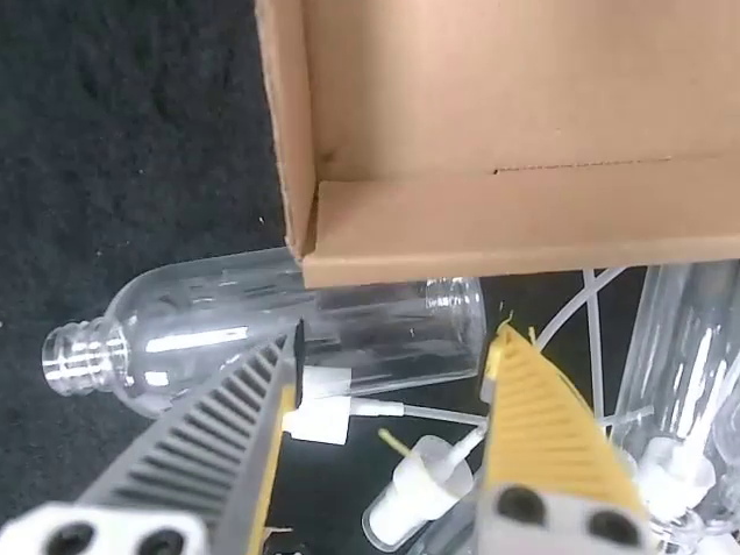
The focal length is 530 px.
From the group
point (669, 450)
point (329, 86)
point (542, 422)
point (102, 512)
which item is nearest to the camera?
point (102, 512)

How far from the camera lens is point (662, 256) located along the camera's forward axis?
11.4 cm

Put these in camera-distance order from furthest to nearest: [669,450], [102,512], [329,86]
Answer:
1. [669,450]
2. [329,86]
3. [102,512]

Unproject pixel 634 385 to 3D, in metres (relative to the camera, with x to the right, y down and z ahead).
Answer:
(0.089, 0.036, 0.182)

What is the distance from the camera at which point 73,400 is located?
17.3 centimetres

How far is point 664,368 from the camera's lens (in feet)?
0.581

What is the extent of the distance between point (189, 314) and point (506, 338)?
0.290 feet

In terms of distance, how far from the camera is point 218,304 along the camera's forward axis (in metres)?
0.153

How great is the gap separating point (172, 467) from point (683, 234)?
10.9cm

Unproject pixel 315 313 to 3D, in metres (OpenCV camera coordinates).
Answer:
(-0.016, 0.011, 0.156)

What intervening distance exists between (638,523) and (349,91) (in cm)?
11.6

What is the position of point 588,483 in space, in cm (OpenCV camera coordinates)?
(3.4, 3.3, 8.5)

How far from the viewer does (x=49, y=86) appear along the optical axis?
13.6cm

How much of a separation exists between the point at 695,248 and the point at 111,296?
15.5cm

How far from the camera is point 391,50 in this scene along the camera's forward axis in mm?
139

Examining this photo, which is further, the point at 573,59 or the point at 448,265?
the point at 573,59

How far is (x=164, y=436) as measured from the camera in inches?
3.59

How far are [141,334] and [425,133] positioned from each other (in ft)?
0.325

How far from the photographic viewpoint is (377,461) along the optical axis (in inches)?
7.51

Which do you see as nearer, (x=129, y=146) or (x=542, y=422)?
(x=542, y=422)

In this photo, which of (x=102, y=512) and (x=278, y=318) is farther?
(x=278, y=318)

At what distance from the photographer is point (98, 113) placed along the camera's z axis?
13.9 cm

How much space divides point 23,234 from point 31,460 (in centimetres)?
8.4
